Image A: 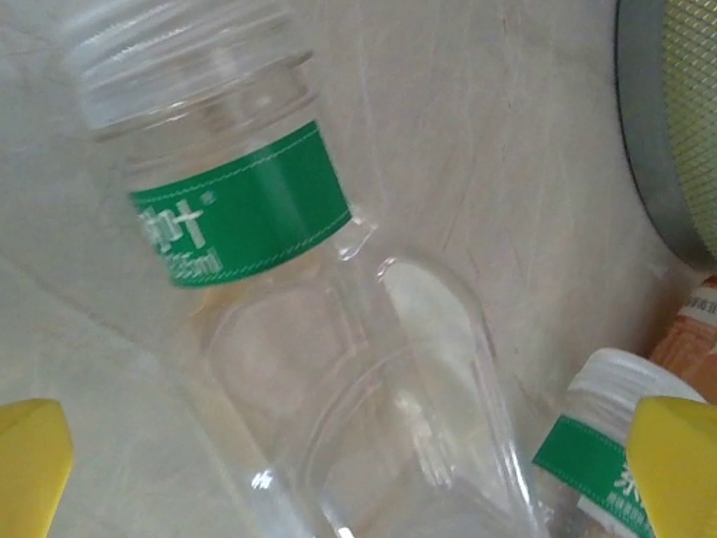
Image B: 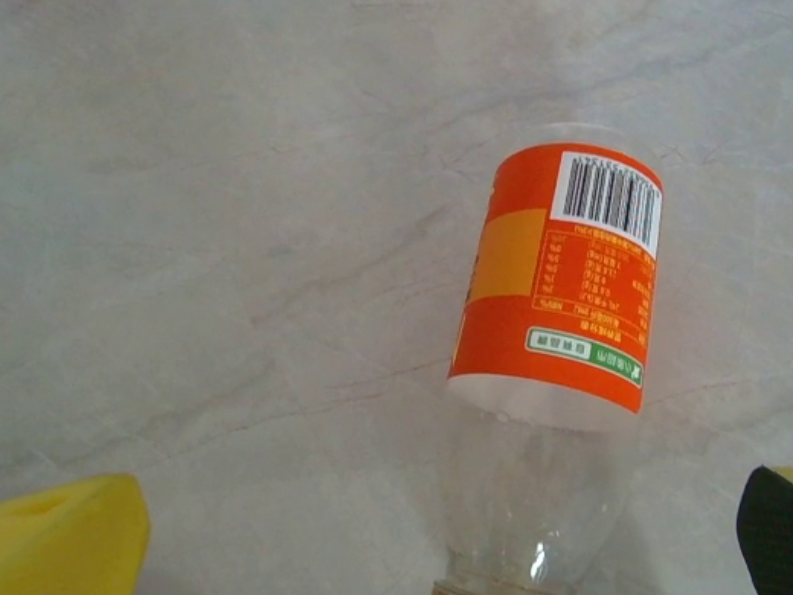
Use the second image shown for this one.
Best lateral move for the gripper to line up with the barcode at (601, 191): right.
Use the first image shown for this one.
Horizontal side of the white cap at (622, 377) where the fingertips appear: left
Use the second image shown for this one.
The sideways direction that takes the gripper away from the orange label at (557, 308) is left.
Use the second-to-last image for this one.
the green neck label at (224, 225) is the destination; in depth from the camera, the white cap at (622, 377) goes closer
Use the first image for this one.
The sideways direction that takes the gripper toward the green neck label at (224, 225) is left.
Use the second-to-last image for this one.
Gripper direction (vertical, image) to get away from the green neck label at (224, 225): down.
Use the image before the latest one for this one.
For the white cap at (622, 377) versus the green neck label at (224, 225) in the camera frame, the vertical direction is down.
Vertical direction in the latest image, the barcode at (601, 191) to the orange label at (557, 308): down.
